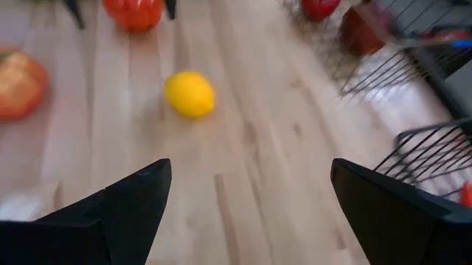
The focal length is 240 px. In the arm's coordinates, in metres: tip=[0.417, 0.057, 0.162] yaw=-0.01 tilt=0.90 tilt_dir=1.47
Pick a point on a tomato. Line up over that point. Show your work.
Tomato: pixel (23, 74)
Spot straight below the gripper: (225, 230)
Gap right in the picture ≈ -0.220 m
Gap up in the picture ≈ 0.137 m
Picture right, in the arm's axes = (cos(yaw), sin(yaw)) = (cos(-0.01), sin(-0.01)) = (1.000, -0.010)
Picture up, in the arm's axes = (-sin(yaw), cos(yaw)) = (0.010, 1.000)
Move = gap right × picture right + gap up × picture up = -0.220 × (1.000, -0.010) + 0.137 × (0.010, 1.000) = (-0.219, 0.139) m
Target = tip + move = (0.417, 0.057) + (-0.219, 0.139) = (0.198, 0.196) m
Distance to move = √((-0.219)² + 0.139²) = 0.259 m
Lined up to begin with (within 0.02 m)? 0.259 ≥ 0.02, so no
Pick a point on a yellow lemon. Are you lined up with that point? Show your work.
Yellow lemon: pixel (187, 87)
Spot straight below the gripper: (225, 230)
Gap right in the picture ≈ -0.053 m
Gap up in the picture ≈ 0.147 m
Picture right, in the arm's axes = (cos(yaw), sin(yaw)) = (cos(-0.01), sin(-0.01)) = (1.000, -0.010)
Picture up, in the arm's axes = (-sin(yaw), cos(yaw)) = (0.010, 1.000)
Move = gap right × picture right + gap up × picture up = -0.053 × (1.000, -0.010) + 0.147 × (0.010, 1.000) = (-0.052, 0.148) m
Target = tip + move = (0.417, 0.057) + (-0.052, 0.148) = (0.365, 0.205) m
Distance to move = √((-0.052)² + 0.148²) = 0.157 m
Lined up (within 0.02 m)? 0.157 ≥ 0.02, so no
